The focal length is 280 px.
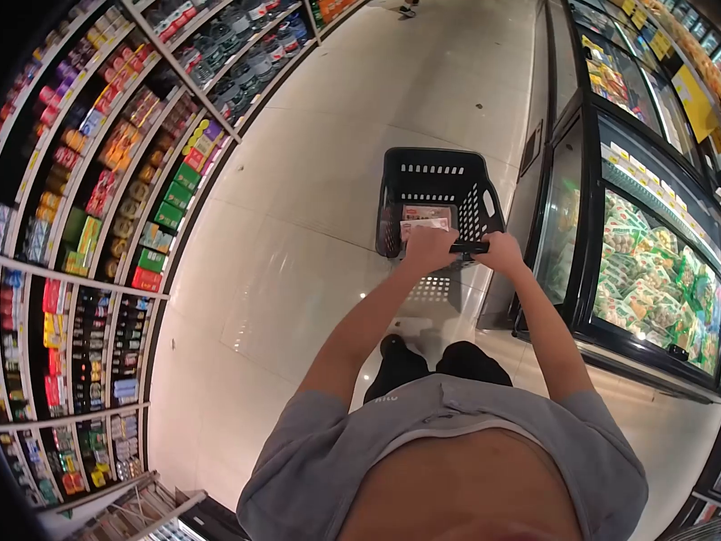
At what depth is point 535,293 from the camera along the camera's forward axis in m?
0.401

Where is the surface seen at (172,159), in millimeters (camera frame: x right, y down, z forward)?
(-1044, -611, 1169)

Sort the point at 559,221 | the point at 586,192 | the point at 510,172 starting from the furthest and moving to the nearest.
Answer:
the point at 510,172 > the point at 559,221 > the point at 586,192

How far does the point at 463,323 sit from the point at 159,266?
175.4cm

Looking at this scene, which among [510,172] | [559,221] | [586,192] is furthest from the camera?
[510,172]

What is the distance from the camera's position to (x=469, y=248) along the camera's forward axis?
0.510 m

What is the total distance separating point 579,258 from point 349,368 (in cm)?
55.8

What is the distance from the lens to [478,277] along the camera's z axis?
125.3cm

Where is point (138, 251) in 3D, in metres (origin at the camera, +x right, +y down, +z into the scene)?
(-1.261, -0.119, 1.183)

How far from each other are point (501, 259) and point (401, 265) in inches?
7.56

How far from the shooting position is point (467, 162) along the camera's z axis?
952 millimetres

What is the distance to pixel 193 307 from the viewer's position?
1.444 meters

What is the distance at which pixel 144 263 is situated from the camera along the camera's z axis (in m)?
1.225

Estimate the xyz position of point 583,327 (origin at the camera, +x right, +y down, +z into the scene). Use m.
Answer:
(0.489, 0.122, 0.456)

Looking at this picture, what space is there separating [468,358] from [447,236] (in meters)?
0.574

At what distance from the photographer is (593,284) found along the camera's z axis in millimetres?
464

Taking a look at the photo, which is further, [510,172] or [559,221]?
[510,172]

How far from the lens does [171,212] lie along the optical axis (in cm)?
133.3

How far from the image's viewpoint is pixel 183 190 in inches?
53.15

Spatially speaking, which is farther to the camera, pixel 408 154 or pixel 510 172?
pixel 510 172

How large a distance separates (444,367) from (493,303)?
555mm

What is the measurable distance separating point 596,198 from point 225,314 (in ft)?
5.586
